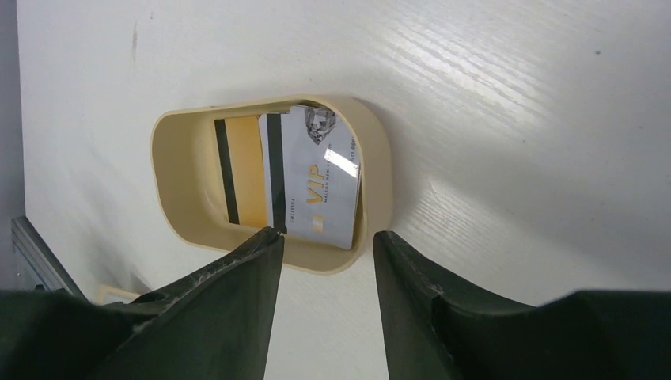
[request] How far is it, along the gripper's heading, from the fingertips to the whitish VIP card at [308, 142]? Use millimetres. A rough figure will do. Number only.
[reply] 82
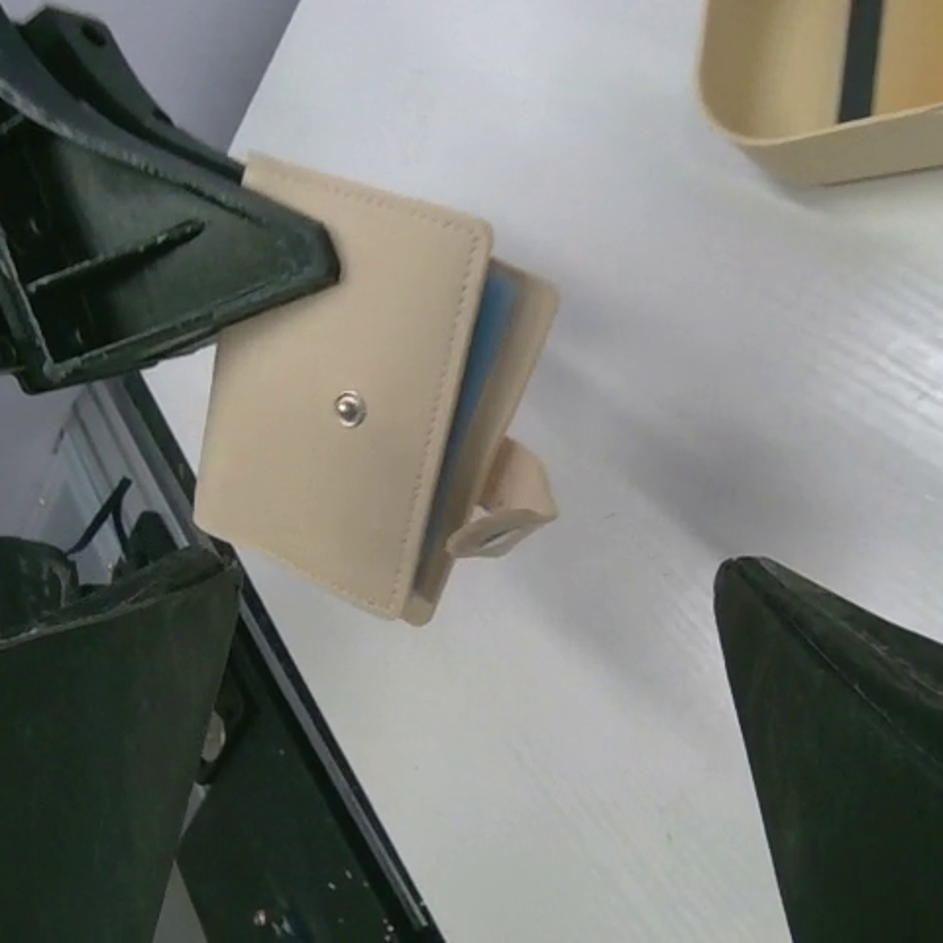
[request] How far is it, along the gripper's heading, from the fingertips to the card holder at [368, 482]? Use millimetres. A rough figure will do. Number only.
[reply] 52
